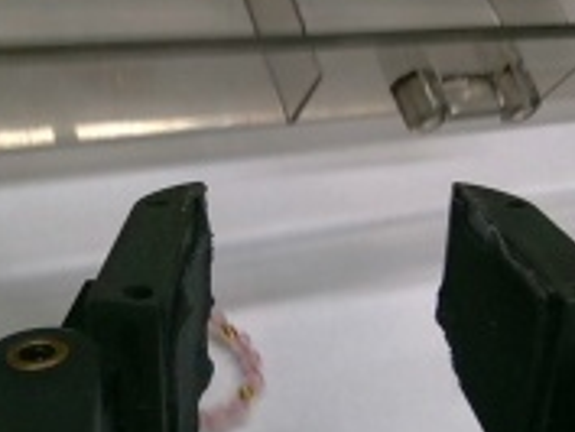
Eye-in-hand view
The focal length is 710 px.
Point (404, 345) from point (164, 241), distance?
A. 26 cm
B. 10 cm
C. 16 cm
B
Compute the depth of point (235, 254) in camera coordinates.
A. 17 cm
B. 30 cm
A
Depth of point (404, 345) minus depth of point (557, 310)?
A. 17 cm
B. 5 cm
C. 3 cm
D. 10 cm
D
